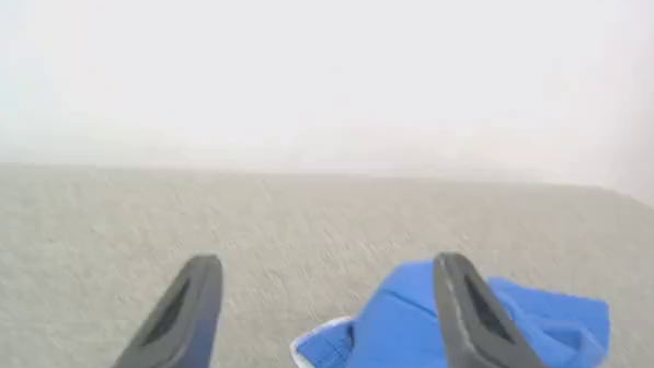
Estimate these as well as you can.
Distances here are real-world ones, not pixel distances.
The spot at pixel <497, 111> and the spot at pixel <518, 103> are 29 mm apart.
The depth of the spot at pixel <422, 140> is 646 mm.
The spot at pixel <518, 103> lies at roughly 663 mm from the camera.
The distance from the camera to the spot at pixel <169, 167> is 543 mm.
